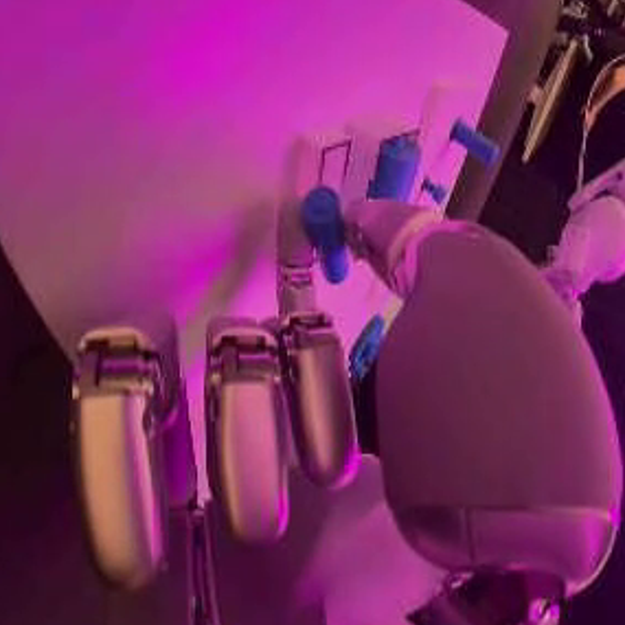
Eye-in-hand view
Which of these is closer to the viewer: the spot at x=255, y=66 or the spot at x=209, y=279?
the spot at x=255, y=66
What's the z-distance of the spot at x=393, y=134 from the camera (cm)? Roughly is fine.
13 cm
Calculate the distance from the spot at x=341, y=156 to the spot at x=209, y=279. Give it in cm. Roughly is fine.
7 cm
Quick one: depth of the spot at x=191, y=108 (cm)? Roughly is fine.
8 cm
